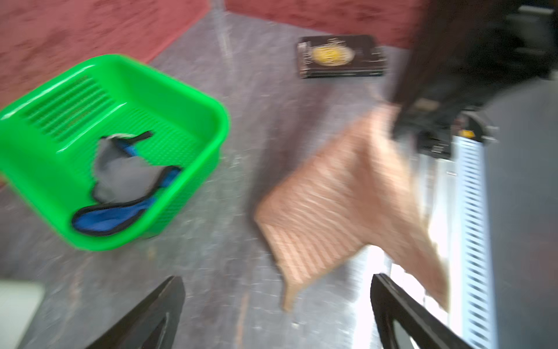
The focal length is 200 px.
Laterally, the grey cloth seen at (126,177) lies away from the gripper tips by 222 mm to the left.
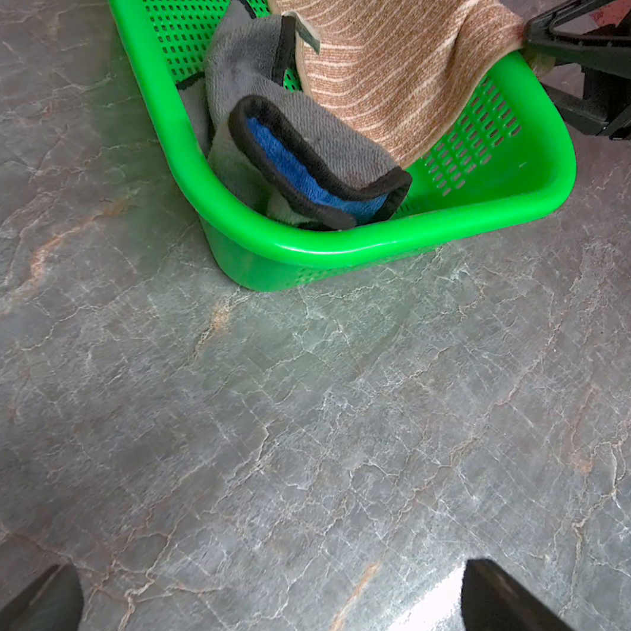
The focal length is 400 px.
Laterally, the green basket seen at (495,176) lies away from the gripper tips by 163 mm to the right.
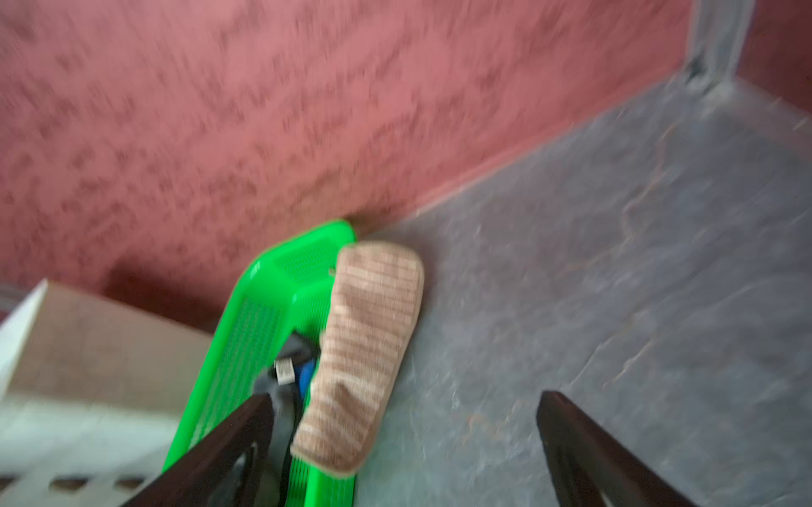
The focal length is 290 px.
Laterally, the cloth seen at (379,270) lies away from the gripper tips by 31 mm to the left.
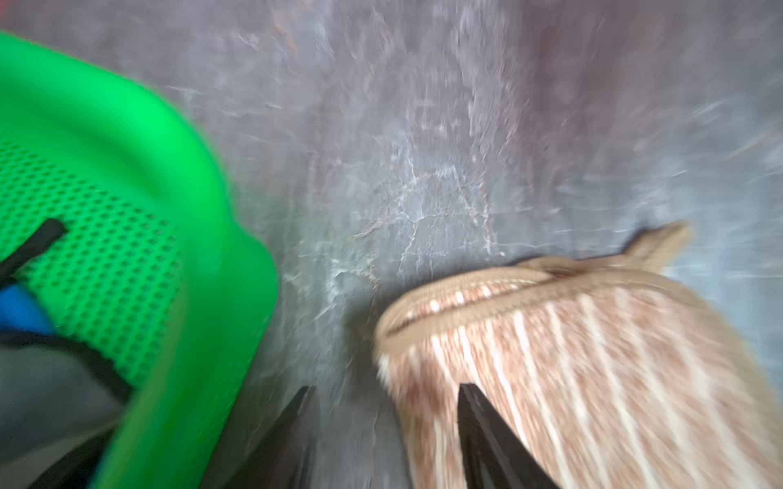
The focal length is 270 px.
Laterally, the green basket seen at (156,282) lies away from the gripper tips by 154 mm to the left.
